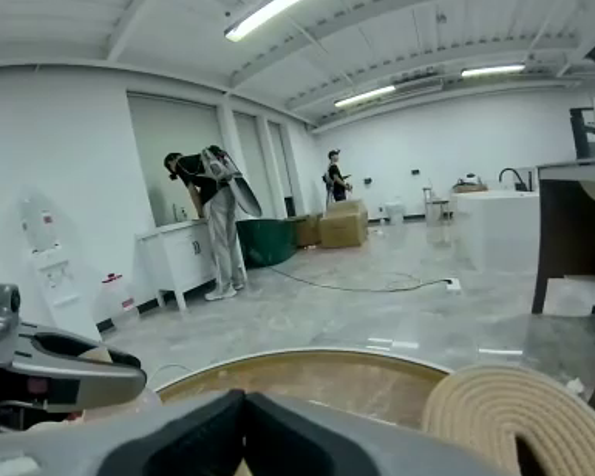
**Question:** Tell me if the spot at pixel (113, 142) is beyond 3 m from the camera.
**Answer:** nope

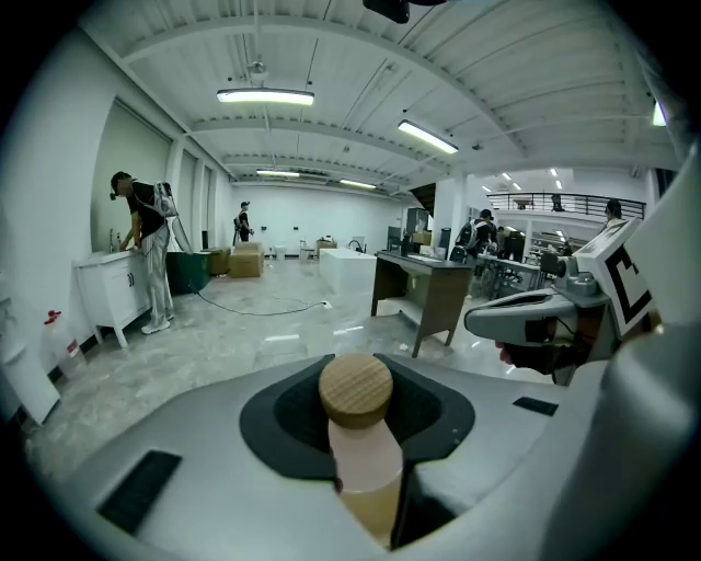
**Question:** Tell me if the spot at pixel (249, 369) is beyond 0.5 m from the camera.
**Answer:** yep

